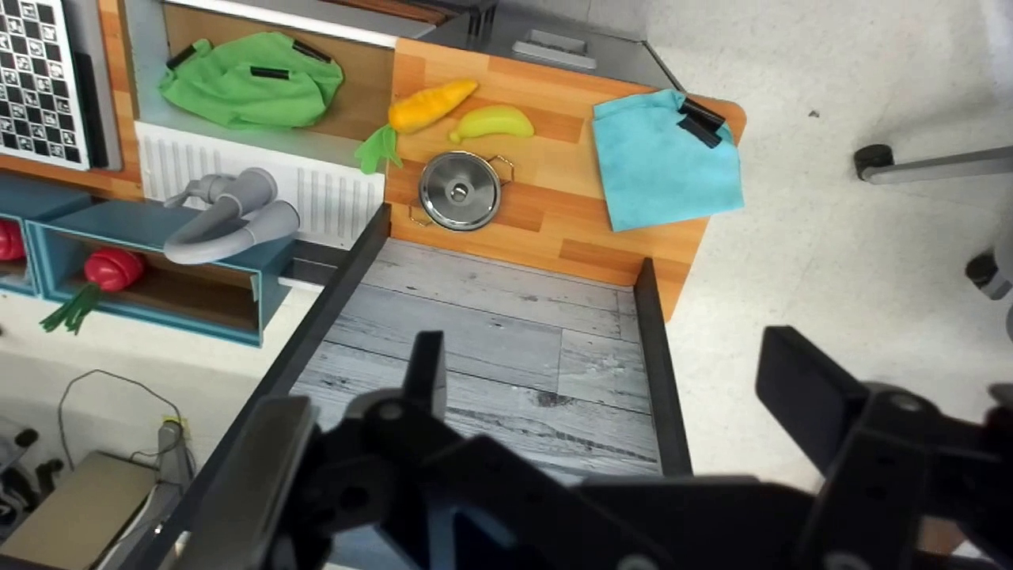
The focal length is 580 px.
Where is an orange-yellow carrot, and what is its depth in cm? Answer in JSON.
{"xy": [416, 112], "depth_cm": 64.9}
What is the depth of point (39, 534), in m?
1.66
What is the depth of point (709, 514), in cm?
8.5
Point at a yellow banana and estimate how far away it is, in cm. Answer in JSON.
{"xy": [497, 119], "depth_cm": 65.5}
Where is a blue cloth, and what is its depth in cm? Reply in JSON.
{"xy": [669, 179], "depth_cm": 66.1}
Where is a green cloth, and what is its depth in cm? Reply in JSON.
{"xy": [240, 100], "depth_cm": 74.6}
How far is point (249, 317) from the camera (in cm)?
69.8
